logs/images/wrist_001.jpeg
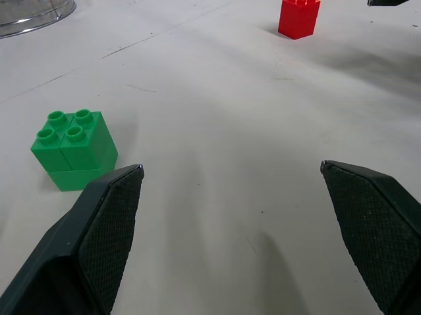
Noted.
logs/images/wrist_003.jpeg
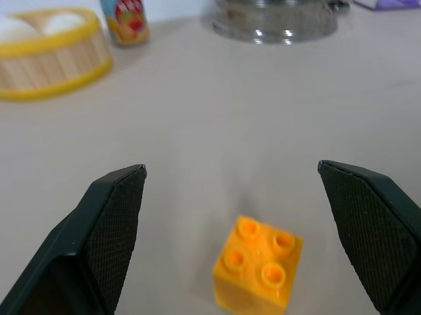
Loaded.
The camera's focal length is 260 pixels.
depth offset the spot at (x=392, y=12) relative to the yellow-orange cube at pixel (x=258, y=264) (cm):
37
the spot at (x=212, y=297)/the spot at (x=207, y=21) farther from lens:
spot at (x=207, y=21)
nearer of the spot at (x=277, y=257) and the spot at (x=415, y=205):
spot at (x=415, y=205)
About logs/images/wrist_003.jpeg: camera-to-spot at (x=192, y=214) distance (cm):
17
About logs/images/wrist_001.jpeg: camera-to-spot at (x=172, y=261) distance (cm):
12
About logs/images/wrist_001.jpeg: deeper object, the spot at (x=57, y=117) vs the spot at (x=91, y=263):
spot at (x=57, y=117)
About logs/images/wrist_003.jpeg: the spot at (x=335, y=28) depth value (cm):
43
